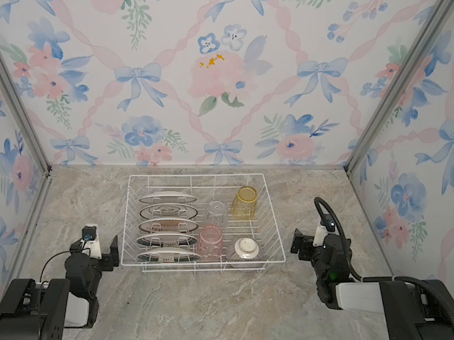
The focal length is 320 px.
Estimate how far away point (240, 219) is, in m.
1.06
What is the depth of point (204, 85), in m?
1.01
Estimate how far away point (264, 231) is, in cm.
100.4
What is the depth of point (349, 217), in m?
1.08
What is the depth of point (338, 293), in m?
0.69
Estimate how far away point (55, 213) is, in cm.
109.9
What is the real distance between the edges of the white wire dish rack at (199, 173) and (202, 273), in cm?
39.4
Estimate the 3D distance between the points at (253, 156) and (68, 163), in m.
0.72
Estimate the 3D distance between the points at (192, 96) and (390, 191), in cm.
71.9
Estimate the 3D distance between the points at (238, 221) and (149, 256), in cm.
33.3
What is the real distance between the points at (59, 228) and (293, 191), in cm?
82.8
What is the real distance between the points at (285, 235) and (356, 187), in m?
0.42
